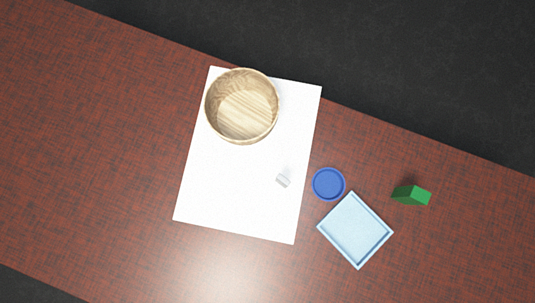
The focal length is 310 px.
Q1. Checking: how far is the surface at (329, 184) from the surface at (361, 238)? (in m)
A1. 0.129

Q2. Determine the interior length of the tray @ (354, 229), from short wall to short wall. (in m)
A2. 0.108

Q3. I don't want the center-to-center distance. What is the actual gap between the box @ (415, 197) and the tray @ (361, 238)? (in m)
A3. 0.053

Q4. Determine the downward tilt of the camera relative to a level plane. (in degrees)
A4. 80

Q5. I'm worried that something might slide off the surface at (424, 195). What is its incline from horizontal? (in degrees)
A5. 0

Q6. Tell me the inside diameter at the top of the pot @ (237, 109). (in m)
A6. 0.143

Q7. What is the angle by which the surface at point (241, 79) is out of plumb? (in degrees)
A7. 6

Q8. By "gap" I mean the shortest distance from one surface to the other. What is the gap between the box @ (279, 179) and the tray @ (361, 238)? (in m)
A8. 0.098

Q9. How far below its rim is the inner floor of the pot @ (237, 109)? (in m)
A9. 0.085

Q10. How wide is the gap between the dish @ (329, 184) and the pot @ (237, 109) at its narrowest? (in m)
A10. 0.127

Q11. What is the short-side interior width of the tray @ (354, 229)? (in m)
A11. 0.096

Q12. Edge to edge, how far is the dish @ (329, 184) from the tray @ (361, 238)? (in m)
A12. 0.006

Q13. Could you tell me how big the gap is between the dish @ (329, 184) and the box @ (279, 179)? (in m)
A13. 0.048

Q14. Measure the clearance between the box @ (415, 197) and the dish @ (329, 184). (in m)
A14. 0.101

